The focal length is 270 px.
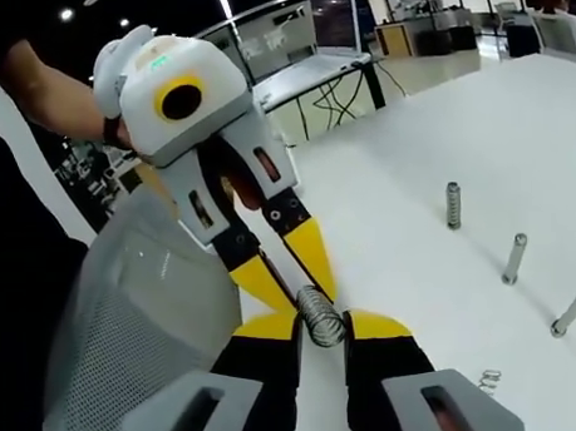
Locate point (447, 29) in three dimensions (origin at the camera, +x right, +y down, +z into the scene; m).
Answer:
(2.701, -3.250, 3.162)

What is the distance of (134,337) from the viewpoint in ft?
0.81

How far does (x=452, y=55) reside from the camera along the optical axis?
3253mm

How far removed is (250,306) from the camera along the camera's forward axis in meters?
0.31

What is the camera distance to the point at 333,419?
6.74 inches

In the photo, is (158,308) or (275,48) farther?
(275,48)

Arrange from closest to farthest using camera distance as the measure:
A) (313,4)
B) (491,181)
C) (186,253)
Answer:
(491,181)
(186,253)
(313,4)

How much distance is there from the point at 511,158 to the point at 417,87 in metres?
3.01

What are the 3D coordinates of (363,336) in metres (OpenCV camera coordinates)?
(0.025, 0.043, 0.085)

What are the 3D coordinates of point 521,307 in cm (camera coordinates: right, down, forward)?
(20.0, 8.8, 15.6)

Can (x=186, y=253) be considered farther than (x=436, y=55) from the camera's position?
No

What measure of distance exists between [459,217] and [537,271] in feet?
0.36

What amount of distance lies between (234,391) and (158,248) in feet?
1.15

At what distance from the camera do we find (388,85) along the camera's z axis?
2993mm

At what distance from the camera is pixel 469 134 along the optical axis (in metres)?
0.37

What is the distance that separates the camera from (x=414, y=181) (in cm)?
34.6

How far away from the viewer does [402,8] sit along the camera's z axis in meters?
3.49

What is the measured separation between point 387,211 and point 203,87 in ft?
0.91

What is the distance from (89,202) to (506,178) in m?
2.53

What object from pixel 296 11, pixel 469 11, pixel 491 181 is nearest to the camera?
pixel 491 181

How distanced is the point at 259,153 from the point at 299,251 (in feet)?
0.21

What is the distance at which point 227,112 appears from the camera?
15.0 centimetres

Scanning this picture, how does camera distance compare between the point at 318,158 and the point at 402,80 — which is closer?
the point at 318,158
